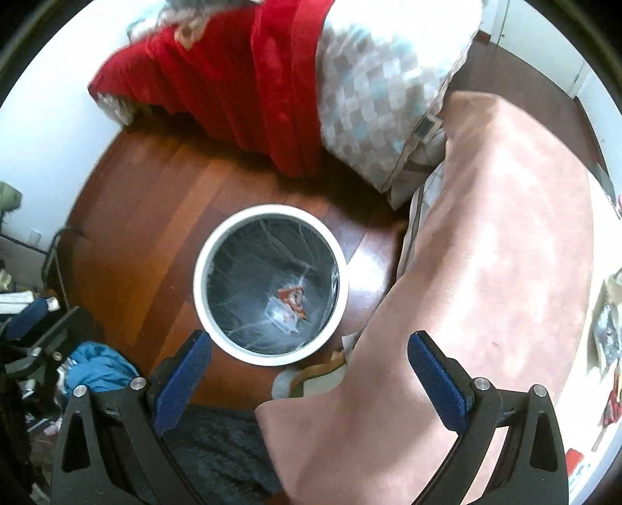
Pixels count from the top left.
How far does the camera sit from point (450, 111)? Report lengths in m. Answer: 0.268 m
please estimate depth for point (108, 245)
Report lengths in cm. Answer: 78.6 cm
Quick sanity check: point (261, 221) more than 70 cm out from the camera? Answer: no
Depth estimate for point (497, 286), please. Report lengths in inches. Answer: 5.2 in
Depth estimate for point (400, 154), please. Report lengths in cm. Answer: 35.5 cm
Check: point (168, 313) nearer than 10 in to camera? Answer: no
